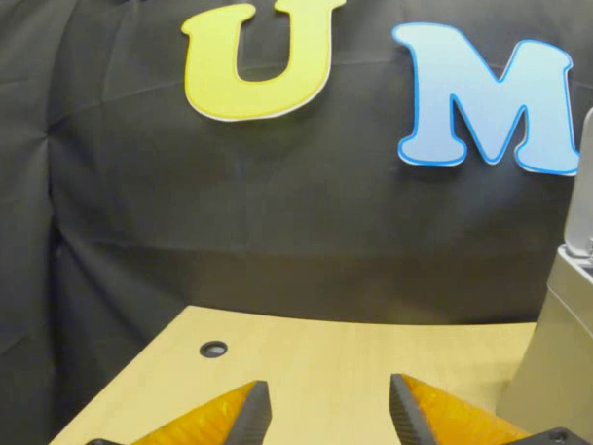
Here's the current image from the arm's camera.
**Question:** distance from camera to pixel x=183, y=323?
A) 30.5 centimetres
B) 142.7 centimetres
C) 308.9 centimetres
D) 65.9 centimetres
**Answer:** D) 65.9 centimetres

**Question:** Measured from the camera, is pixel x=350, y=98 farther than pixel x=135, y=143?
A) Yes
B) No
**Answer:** B) No

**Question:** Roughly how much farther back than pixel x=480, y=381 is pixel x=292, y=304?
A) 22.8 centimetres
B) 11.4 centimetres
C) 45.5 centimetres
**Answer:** A) 22.8 centimetres

